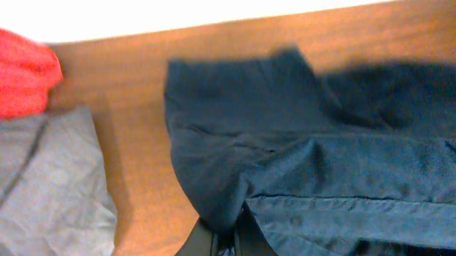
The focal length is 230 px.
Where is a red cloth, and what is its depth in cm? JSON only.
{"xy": [30, 71], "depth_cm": 37.4}
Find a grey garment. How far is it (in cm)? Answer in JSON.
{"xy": [59, 212], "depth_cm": 32.1}
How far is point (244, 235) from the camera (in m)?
0.06
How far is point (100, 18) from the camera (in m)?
0.39
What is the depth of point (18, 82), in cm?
36.3
